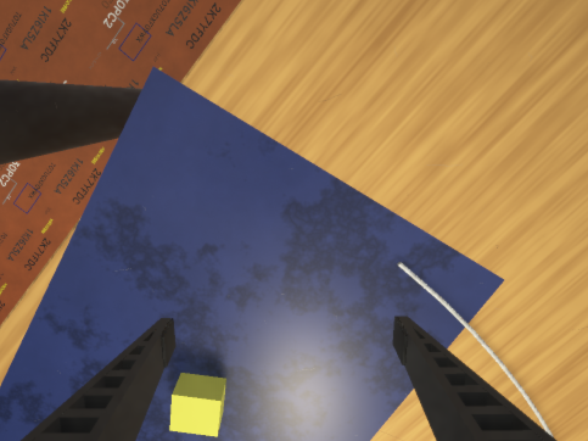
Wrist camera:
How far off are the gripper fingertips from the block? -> 183mm
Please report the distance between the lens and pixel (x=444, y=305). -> 302mm
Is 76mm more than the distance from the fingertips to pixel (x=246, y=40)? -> nope
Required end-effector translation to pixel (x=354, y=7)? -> right: 46mm / up: 153mm / forward: 127mm
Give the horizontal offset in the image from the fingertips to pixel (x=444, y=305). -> right: 124mm
